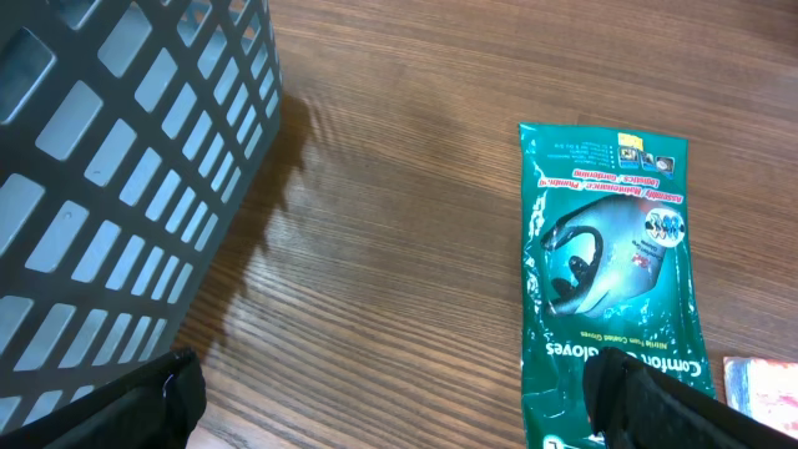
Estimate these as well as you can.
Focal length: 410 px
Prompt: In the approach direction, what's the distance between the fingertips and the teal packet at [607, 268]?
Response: About 7.2 inches.

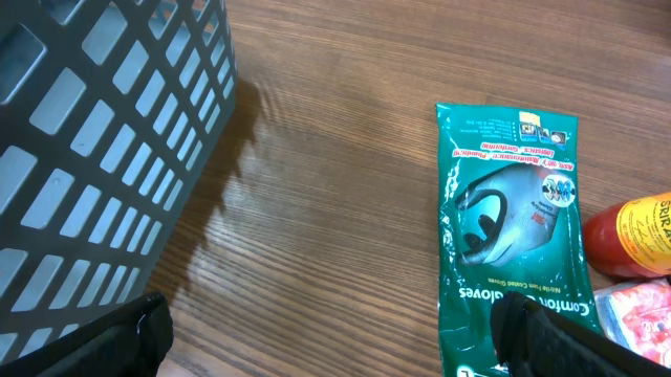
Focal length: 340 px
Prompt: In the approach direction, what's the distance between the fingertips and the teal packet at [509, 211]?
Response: About 7.6 inches.

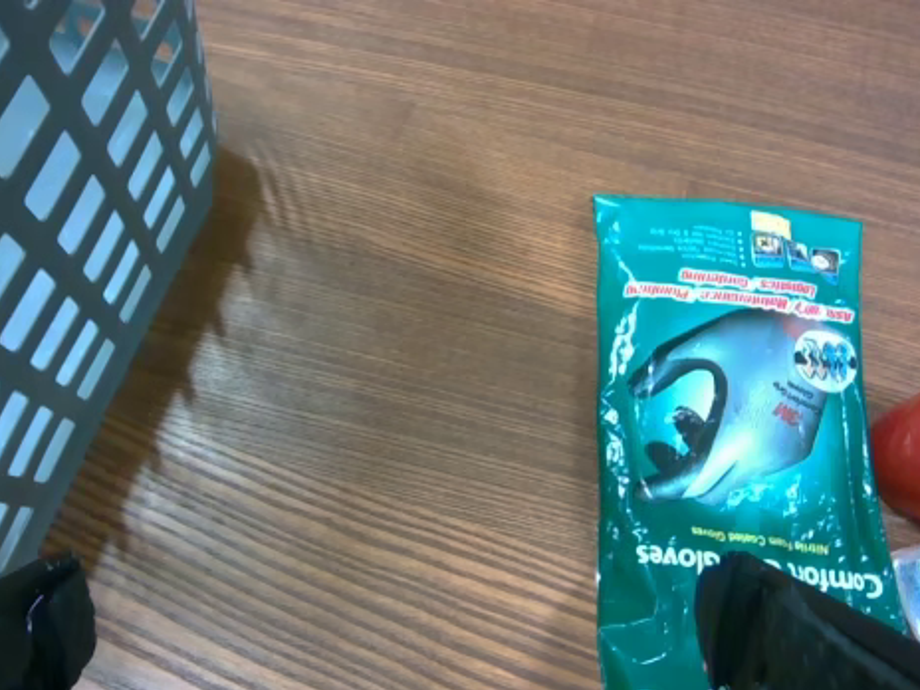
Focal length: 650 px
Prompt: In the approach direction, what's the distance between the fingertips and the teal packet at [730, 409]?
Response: About 7.5 inches.

